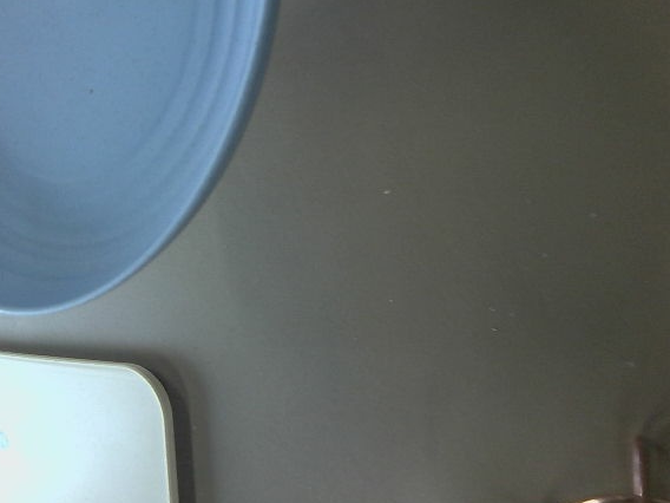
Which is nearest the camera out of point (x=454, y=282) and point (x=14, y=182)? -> point (x=14, y=182)
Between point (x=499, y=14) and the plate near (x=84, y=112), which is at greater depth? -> point (x=499, y=14)
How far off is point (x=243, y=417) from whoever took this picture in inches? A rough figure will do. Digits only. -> 13
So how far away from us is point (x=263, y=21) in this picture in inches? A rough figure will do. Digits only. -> 6
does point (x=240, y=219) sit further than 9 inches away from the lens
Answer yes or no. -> yes
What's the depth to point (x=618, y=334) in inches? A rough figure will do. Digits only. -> 9
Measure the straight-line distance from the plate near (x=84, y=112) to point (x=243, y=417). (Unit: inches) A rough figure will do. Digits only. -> 8
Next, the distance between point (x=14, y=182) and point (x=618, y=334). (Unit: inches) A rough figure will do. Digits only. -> 10
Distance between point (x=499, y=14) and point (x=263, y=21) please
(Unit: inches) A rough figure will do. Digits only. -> 6
